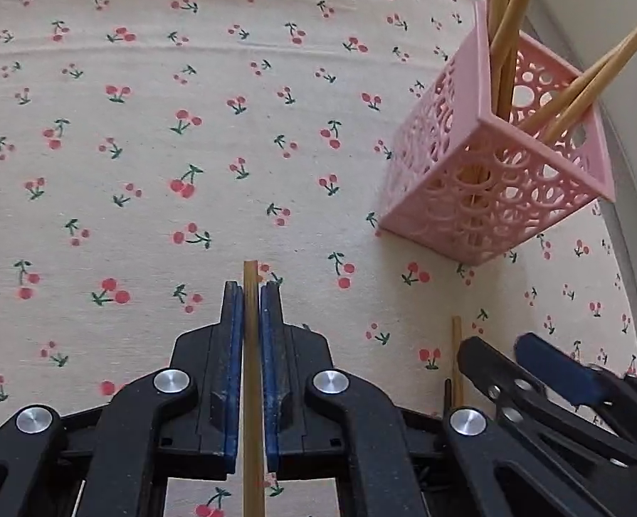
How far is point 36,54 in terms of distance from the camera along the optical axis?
0.196 meters

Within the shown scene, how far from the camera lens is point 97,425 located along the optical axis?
0.066 meters

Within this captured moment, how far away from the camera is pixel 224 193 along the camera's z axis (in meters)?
0.211

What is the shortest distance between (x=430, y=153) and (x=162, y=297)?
0.136 meters

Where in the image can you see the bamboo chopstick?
[253, 436]

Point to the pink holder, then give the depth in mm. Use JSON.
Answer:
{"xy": [497, 159], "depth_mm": 159}

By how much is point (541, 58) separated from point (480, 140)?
7.6 centimetres

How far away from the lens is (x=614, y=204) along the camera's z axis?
0.722 metres

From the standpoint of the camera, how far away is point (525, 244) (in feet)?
0.868

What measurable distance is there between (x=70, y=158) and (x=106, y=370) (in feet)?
0.347

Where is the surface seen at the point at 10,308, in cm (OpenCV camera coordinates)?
(-13.6, 2.8, 16.2)

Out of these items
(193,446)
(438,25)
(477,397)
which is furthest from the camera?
(438,25)

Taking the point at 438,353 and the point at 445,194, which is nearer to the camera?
the point at 445,194

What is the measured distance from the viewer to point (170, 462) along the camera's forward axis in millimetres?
69

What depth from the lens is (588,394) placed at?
0.174 metres

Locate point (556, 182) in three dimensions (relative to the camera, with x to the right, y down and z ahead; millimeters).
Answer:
(98, -27, 158)

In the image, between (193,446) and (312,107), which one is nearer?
(193,446)

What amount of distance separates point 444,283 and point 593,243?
15.3 cm

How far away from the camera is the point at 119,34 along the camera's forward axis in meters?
0.217
